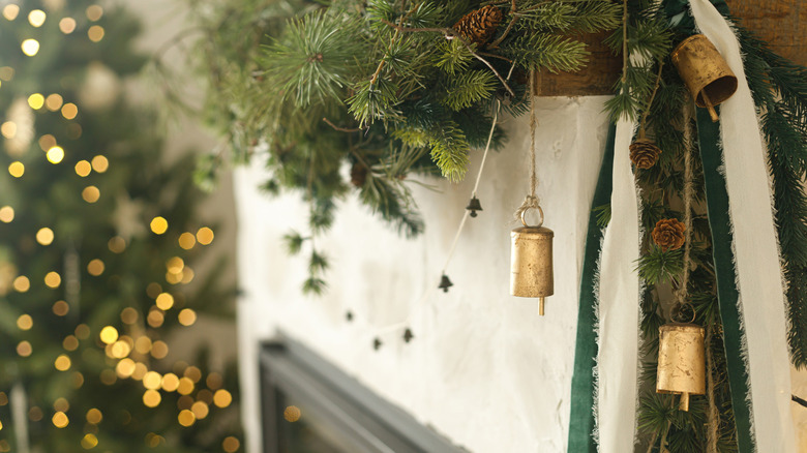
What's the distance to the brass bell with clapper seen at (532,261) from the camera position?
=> 822 mm
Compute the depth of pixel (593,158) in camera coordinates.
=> 879 mm
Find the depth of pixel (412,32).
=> 829 mm
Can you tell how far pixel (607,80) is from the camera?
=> 837 mm
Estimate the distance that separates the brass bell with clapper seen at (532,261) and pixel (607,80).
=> 214 mm
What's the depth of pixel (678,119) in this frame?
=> 833 mm
